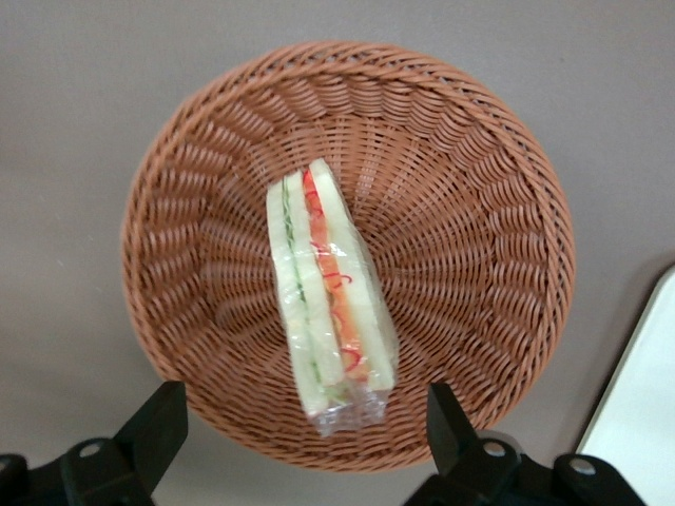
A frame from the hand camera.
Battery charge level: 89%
Give the depth of the point at [109, 153] relative to the camera.
30.5 centimeters
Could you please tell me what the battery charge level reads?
It reads 89%.
Say the depth of the point at [293, 233].
24.6 centimeters
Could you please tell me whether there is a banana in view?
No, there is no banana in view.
Distance from the point at [502, 426] to the sandwich at [327, 302]?
22.9 centimeters
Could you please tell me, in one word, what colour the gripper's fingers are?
Black
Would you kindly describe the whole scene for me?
A wrapped sandwich lies in a round, reddish-brown woven basket on a plain grey surface. Two black gripper fingers reach in from the bottom of the view, and part of a pale, whitish object shows at the right edge.
Depth of the sandwich at [327, 302] from the viewer?
22.1 centimeters
